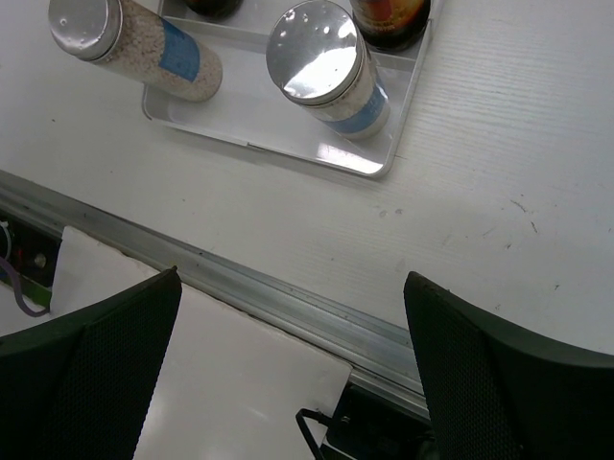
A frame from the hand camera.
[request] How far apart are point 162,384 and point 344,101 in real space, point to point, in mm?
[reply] Roughly 403 mm in a straight line.
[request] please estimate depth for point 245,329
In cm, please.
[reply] About 41.6 cm.
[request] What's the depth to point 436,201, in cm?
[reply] 34.7 cm.
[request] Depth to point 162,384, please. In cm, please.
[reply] It's roughly 45.9 cm from the lens.
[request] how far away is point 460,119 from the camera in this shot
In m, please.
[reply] Roughly 0.335 m from the viewpoint.
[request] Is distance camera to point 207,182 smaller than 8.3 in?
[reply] nope
